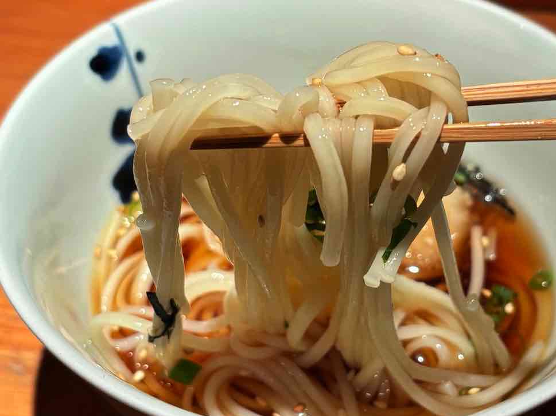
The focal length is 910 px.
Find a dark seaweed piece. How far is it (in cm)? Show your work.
Location: (481, 187)
Edges: (458, 169), (514, 212)
Size in pixels = √((514 − 458)² + (212 − 169)²) = 71 px
True size ≈ 2.0 cm
Depth = focal length × true size ÷ size in pixels = 910 × 2.0 ÷ 71 = 25.6 cm
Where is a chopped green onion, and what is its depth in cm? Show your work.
Location: (315, 216)
Edges: (310, 189), (320, 240)
Size in pixels = √((320 − 310)² + (240 − 189)²) = 52 px
True size ≈ 1.1 cm
Depth = focal length × true size ÷ size in pixels = 910 × 1.1 ÷ 52 = 19.3 cm
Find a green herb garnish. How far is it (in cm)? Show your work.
Location: (401, 227)
Edges: (384, 262), (413, 199)
Size in pixels = √((413 − 384)² + (262 − 199)²) = 69 px
True size ≈ 1.3 cm
Depth = focal length × true size ÷ size in pixels = 910 × 1.3 ÷ 69 = 17.1 cm
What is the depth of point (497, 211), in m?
0.257
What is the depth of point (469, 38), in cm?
23.5
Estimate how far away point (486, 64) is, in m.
0.236
